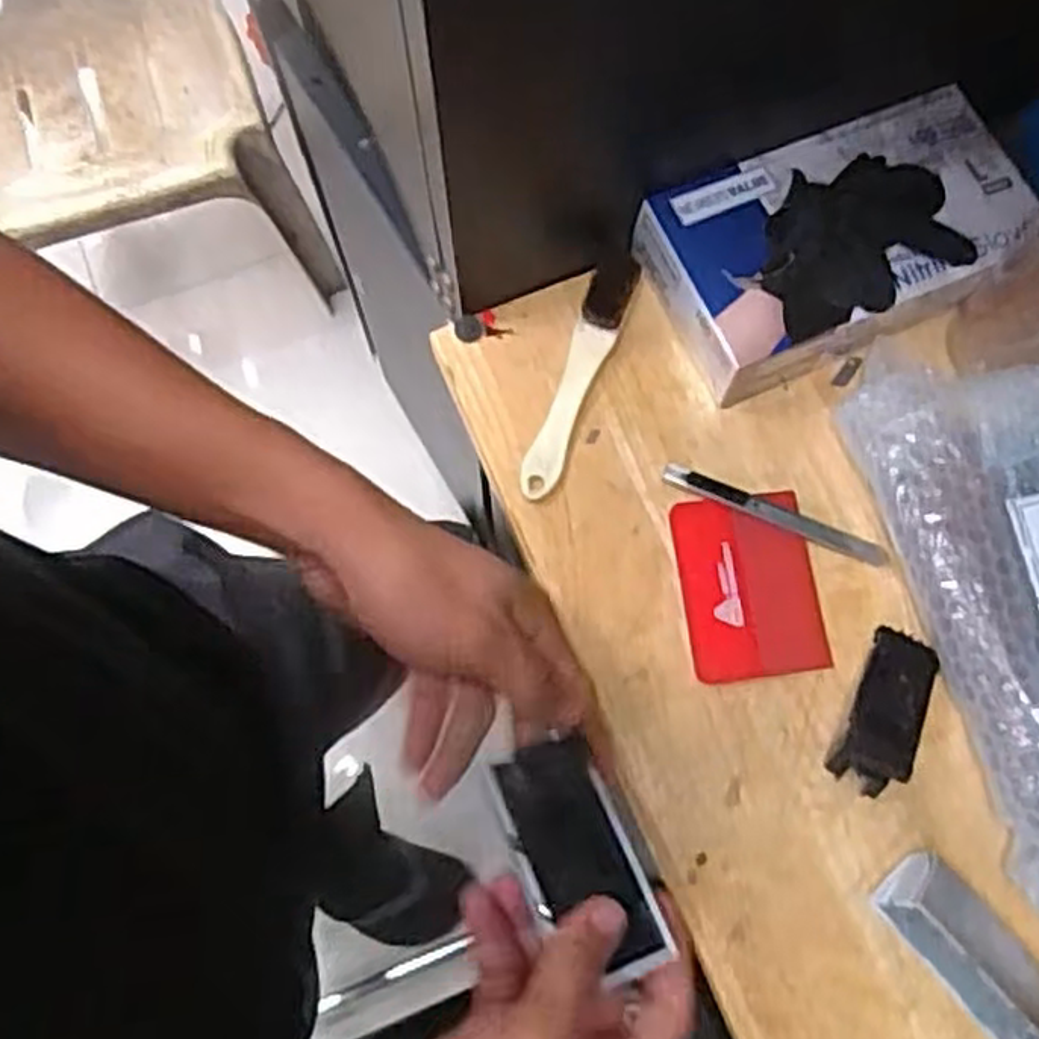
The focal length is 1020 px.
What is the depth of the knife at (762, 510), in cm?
58.7
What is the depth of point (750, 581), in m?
0.569
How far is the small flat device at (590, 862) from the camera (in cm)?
41.4
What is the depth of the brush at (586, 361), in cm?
60.5
